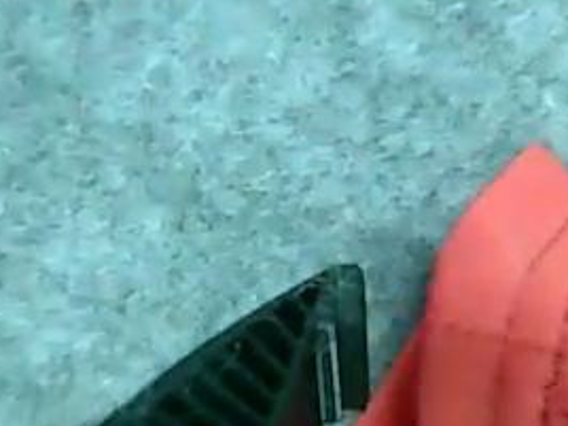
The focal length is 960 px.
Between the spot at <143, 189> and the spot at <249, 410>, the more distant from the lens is the spot at <143, 189>.
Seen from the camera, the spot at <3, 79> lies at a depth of 4.8 in.
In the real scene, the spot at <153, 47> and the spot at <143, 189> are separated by 0.7 in, point to point.
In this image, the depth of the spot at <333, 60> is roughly 5.0 in.
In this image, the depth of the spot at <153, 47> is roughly 4.9 in.
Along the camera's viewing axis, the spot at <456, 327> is 4.8 in out.
